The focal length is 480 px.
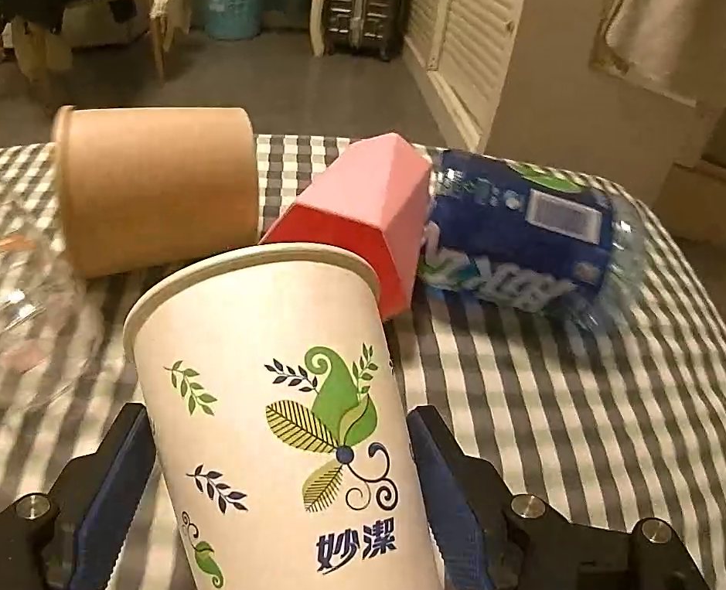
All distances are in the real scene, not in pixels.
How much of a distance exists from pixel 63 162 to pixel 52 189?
0.133 metres

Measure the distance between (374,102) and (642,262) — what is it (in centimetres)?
159.4

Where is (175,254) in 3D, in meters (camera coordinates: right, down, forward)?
(-0.085, -0.018, 0.204)

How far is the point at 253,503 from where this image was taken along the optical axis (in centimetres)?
7.8

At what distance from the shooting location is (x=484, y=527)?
7.3 cm

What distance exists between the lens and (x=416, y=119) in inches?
62.05

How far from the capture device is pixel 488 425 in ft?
0.625

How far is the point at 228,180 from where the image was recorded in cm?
19.1

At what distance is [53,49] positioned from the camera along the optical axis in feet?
4.170

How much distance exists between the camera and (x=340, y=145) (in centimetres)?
32.4

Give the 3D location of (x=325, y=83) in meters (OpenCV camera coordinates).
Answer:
(-0.124, -0.813, 1.707)

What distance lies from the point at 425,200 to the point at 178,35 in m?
2.324

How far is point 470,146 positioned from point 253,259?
4.043ft

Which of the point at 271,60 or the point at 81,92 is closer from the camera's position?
the point at 81,92

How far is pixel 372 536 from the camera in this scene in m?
0.079

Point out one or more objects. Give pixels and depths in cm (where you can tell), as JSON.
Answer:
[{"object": "pink box", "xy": [365, 212], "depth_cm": 17.8}, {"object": "clear plastic cup", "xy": [3, 295]}, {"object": "blue-labelled bottle", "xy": [521, 242], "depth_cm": 20.0}, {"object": "brown paper cup", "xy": [158, 187], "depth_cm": 17.7}, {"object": "white paper cup", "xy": [288, 443], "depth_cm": 8.2}]

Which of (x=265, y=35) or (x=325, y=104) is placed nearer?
(x=325, y=104)
